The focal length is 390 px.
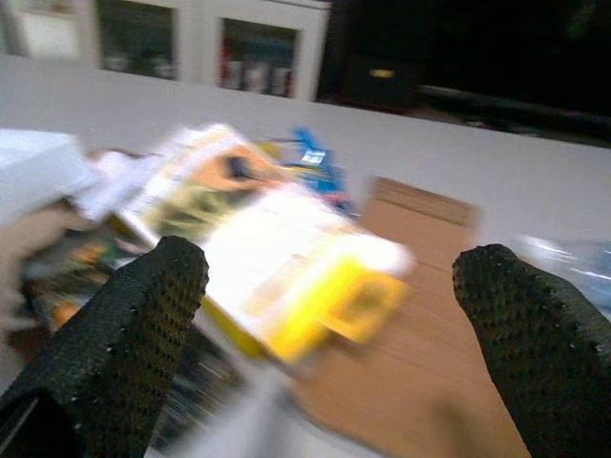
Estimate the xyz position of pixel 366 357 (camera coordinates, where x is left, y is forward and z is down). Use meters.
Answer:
(-0.033, 0.209, 0.071)

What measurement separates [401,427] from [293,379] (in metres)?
0.06

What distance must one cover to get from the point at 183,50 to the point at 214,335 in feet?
3.68

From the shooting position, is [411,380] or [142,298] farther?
[411,380]

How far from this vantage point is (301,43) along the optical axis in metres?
1.12

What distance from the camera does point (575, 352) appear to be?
0.06 meters

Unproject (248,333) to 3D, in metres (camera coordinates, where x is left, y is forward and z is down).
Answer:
(0.028, 0.192, 0.054)

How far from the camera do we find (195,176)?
26.6cm

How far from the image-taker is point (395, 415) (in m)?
0.18

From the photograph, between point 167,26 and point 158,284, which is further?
point 167,26

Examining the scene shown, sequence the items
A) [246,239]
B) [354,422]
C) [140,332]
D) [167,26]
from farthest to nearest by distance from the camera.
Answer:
[167,26] → [246,239] → [354,422] → [140,332]

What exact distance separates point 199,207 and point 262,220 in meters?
0.04

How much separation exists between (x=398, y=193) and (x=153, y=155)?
0.20 metres

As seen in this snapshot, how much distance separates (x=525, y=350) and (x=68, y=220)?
0.849 feet

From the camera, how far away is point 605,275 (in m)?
0.28

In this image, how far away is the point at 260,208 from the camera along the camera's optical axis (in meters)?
0.25

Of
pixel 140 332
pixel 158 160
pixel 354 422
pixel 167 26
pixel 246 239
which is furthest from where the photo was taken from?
pixel 167 26

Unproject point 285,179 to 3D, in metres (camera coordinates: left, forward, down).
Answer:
(0.013, 0.269, -0.032)

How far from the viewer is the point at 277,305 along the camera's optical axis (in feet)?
0.67

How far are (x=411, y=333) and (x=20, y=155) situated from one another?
0.26 metres

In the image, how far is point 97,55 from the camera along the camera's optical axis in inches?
44.92

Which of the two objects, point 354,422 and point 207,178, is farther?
point 207,178

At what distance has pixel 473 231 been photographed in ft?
1.06
